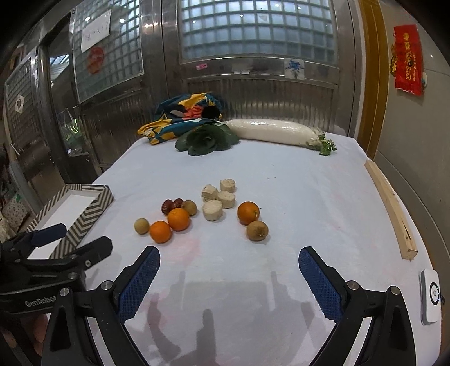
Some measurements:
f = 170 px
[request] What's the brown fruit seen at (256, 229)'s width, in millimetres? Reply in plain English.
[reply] Somewhere near 29 mm.
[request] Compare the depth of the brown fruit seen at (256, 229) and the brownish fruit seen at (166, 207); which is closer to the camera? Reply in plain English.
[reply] The brown fruit sits closer.
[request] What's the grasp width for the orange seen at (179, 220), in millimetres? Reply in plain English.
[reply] Best guess: 32 mm.
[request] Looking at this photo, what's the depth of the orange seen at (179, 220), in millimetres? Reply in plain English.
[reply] Its depth is about 241 mm.
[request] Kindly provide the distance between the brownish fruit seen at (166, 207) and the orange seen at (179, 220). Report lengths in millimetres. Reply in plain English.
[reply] Around 47 mm, point to point.
